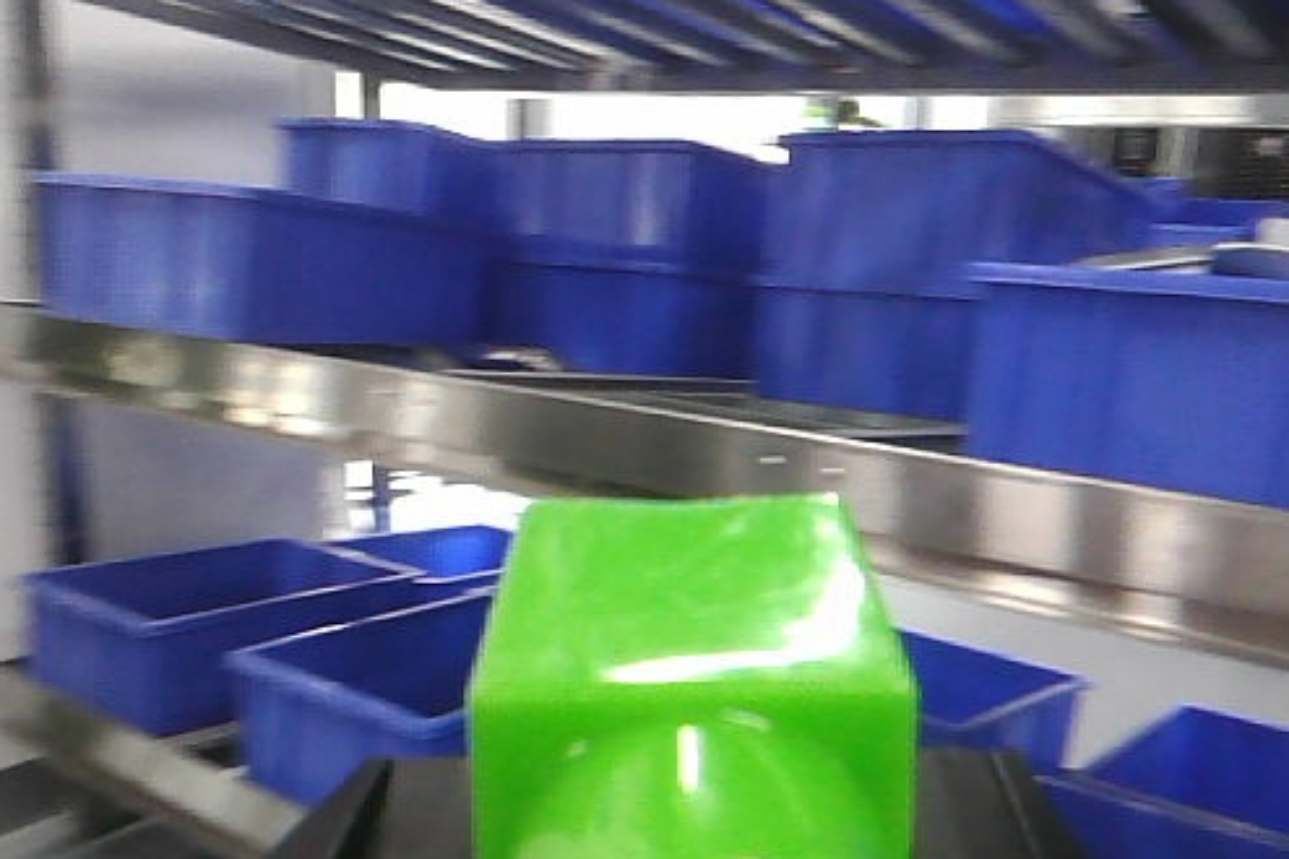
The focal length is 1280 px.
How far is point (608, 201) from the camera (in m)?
1.658
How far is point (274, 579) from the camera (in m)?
2.503
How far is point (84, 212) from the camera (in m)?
1.818
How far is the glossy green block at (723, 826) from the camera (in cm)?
9.2
